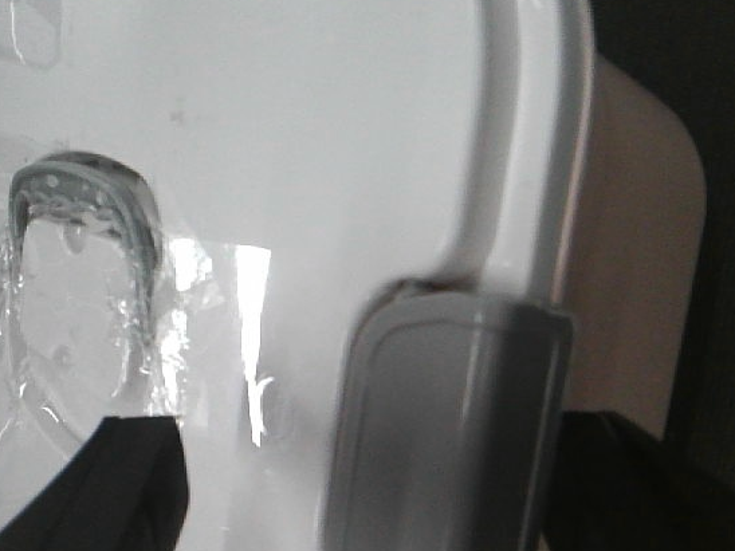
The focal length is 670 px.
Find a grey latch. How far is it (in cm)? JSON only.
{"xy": [455, 449], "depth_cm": 9.9}
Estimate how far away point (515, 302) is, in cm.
9.7
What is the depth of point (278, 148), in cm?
13.5
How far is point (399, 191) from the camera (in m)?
0.110
